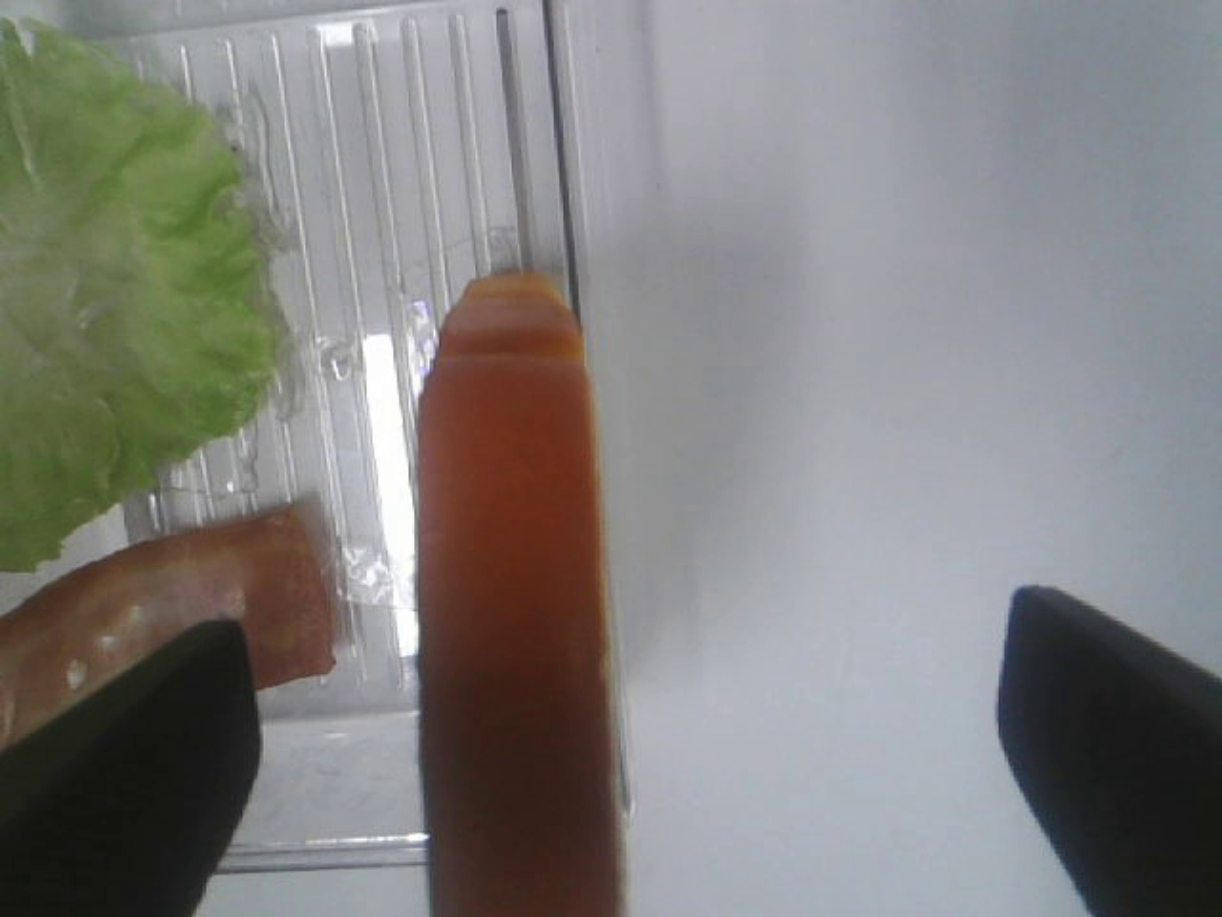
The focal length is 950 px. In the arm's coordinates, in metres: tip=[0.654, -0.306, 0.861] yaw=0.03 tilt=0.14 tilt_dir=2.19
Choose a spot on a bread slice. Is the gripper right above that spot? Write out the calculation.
Bread slice: at (506, 633)
Where the gripper would land: (613, 673)
Gap right in the image ≈ -0.010 m
Gap up in the image ≈ 0.016 m
Image right, in the arm's axes = (cos(yaw), sin(yaw)) = (cos(0.03), sin(0.03)) = (1.000, 0.030)
Image up, in the arm's axes = (-sin(yaw), cos(yaw)) = (-0.030, 1.000)
Move = gap right × image right + gap up × image up = -0.010 × (1.000, 0.030) + 0.016 × (-0.030, 1.000) = (-0.010, 0.016) m
Goal = tip + move = (0.654, -0.306) + (-0.010, 0.016) = (0.644, -0.290) m
Distance to move = √((-0.010)² + 0.016²) = 0.019 m
Lined up (within 0.02 m)? 0.019 < 0.02, so yes
